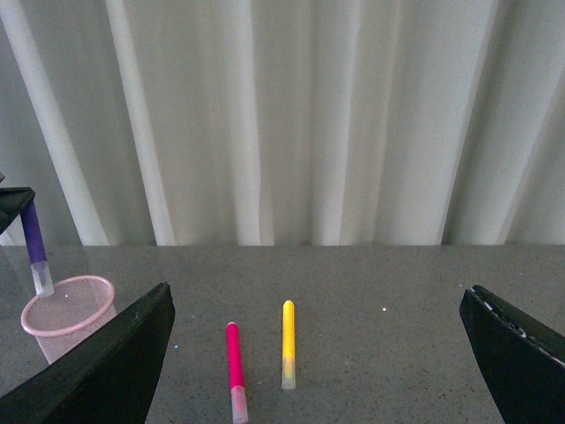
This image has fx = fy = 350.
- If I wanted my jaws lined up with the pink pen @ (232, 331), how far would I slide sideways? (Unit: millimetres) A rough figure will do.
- left by 73 millimetres
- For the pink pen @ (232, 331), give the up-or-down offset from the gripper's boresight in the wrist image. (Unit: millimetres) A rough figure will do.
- down by 283 millimetres
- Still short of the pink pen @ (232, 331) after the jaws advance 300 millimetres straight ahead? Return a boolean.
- false
